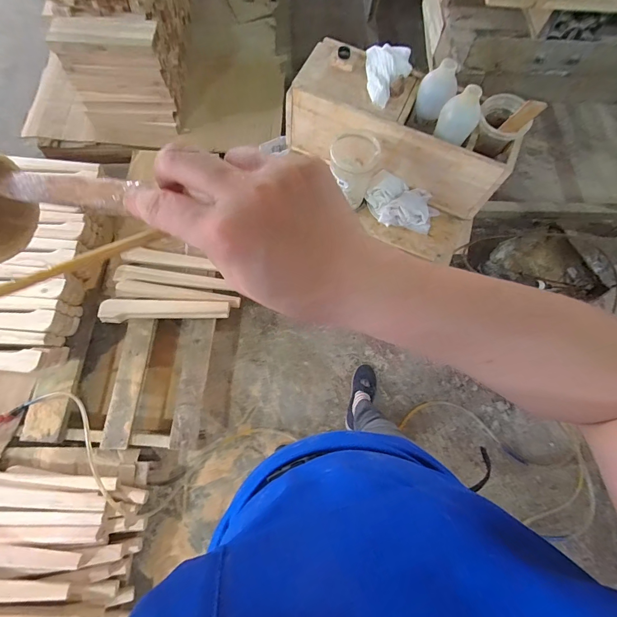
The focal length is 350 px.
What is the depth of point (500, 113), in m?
0.739
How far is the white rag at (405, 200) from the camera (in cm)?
88.8
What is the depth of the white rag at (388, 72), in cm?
78.8
